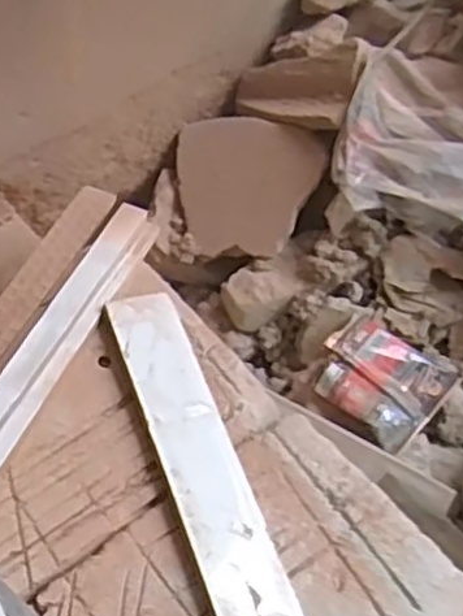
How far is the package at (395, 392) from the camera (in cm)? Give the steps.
Opposite edges: (330, 336), (433, 417)
True span ≈ 11.4 cm
Apparent span = √((433 − 330)² + (417 − 336)²) = 131 px
Focal length ≈ 830 px
Distance from the camera = focal length × true span ÷ apparent span = 830 × 11.4 ÷ 131 = 72.2 cm
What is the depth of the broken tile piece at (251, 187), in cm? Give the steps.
Opposite edges: (175, 161), (328, 161)
True span ≈ 14.8 cm
Apparent span = 328 − 175 = 153 px
Distance from the camera = focal length × true span ÷ apparent span = 830 × 14.8 ÷ 153 = 80.3 cm
